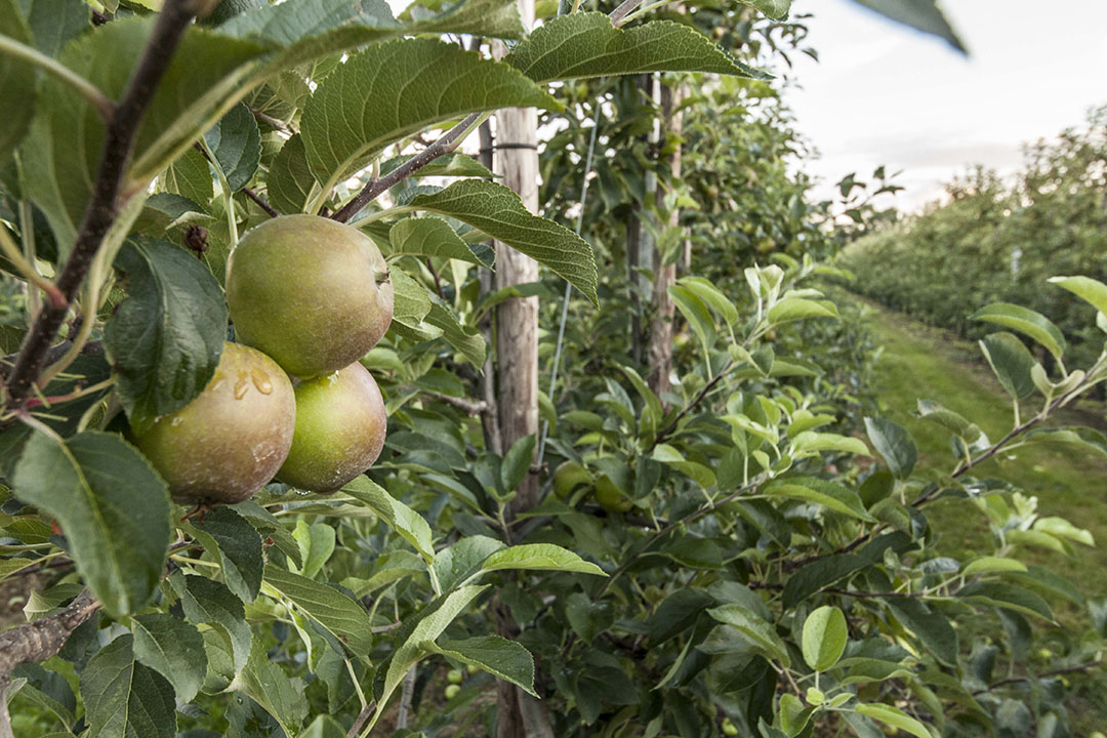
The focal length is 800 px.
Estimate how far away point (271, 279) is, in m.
0.326
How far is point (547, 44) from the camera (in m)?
0.342
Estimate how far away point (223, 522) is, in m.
0.403
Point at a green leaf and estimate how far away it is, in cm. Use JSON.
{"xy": [617, 50], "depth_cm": 34.4}
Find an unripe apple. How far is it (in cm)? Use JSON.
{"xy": [309, 293], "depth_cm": 32.7}
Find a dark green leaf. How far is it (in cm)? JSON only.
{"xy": [164, 330], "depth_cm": 29.0}
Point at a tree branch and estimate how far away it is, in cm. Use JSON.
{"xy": [406, 168], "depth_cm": 40.1}
